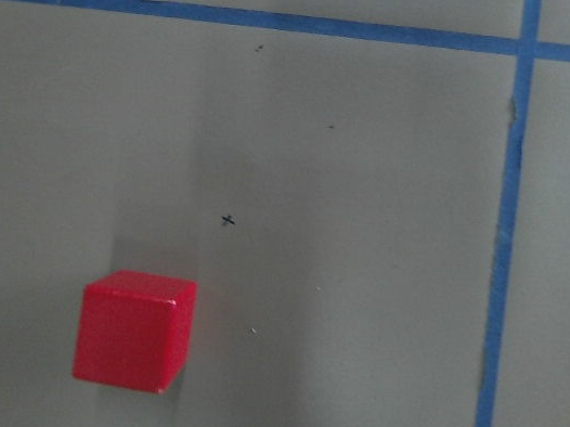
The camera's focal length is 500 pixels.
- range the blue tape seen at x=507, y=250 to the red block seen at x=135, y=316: 21.6 cm
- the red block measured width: 6.2 cm
